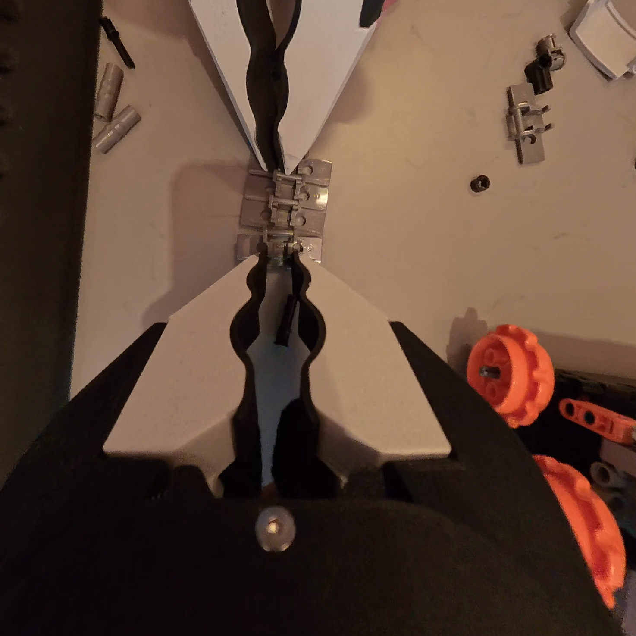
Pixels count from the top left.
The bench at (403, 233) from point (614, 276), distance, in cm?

10.6 cm

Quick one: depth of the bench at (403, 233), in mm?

169 mm

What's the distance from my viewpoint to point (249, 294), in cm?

10.3 cm

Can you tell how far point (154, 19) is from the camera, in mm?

143 mm

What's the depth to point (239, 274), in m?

0.112 m

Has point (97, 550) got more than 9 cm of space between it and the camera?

Nope

